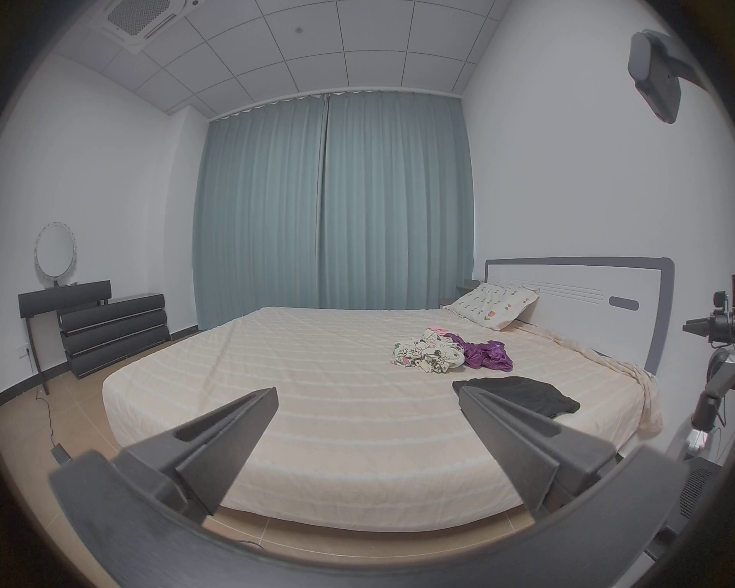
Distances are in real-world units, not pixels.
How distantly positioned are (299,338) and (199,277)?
2.076 metres

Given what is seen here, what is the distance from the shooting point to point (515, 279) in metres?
1.238

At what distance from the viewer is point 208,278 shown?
2029mm

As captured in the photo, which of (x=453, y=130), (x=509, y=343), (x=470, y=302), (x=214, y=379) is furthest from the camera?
(x=453, y=130)

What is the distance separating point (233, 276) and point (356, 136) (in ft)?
6.871

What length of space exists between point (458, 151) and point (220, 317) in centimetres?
338.2

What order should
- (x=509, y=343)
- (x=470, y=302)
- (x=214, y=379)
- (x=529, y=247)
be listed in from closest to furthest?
(x=214, y=379)
(x=509, y=343)
(x=529, y=247)
(x=470, y=302)

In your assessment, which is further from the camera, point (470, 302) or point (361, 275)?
point (361, 275)

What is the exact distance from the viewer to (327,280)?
6.612 ft

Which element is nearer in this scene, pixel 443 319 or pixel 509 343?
pixel 509 343

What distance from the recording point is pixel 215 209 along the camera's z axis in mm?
1922

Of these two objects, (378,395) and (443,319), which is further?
(443,319)

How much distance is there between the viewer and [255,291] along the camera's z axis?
2043mm

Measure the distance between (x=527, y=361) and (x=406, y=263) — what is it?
4.784ft

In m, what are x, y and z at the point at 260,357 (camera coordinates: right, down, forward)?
(-0.436, 0.261, 0.741)

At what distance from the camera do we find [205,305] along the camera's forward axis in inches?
81.59

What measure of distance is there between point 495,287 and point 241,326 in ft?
6.029

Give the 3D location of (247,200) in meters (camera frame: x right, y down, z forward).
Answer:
(-1.332, -1.051, 1.910)

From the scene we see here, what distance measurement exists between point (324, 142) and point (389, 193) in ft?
3.138

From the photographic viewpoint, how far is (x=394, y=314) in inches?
62.24

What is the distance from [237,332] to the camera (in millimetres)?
1004

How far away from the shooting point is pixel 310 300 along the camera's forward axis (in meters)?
2.032

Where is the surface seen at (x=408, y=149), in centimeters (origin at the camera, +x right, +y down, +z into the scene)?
(45.6, -154.9, 182.2)
